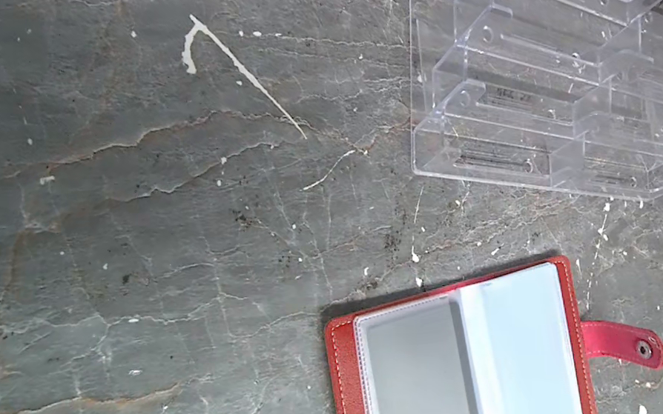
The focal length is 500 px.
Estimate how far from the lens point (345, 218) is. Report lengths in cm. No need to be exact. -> ~25 cm
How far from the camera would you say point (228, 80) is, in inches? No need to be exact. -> ~10 in
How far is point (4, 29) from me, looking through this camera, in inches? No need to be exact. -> ~9 in
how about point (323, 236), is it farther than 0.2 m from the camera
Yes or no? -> yes
